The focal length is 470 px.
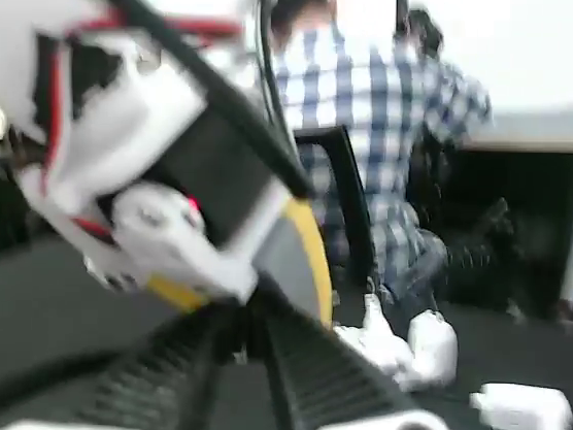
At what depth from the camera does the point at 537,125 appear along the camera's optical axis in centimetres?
129.4

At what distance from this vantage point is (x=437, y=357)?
388mm

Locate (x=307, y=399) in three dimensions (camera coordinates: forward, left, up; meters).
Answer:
(0.087, -0.004, -0.034)

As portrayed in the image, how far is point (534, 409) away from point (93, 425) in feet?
1.158

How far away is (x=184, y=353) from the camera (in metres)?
0.099

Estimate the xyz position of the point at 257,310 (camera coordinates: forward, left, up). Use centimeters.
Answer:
(11.8, 0.7, -2.4)

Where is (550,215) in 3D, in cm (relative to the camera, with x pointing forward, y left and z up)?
(118.2, -65.4, 0.0)

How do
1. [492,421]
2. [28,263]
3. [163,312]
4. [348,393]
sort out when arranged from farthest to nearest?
[28,263] → [163,312] → [492,421] → [348,393]

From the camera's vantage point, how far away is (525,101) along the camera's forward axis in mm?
1375

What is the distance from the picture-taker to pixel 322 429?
79 millimetres

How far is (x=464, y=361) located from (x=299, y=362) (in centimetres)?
40.3

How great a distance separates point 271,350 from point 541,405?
0.321 meters

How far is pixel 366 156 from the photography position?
77.0cm

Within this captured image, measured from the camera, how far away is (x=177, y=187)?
0.368 feet

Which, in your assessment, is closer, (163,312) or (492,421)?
(492,421)

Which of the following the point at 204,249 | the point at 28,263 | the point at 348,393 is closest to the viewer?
the point at 348,393

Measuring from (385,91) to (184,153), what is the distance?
698mm

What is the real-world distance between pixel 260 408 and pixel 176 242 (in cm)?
33.7

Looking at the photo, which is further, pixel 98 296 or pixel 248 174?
pixel 98 296

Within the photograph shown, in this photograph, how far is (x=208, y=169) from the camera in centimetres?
11.6

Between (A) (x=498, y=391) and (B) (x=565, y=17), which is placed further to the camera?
(B) (x=565, y=17)

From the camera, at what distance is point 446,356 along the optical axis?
0.392 m

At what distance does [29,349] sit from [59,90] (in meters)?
0.523
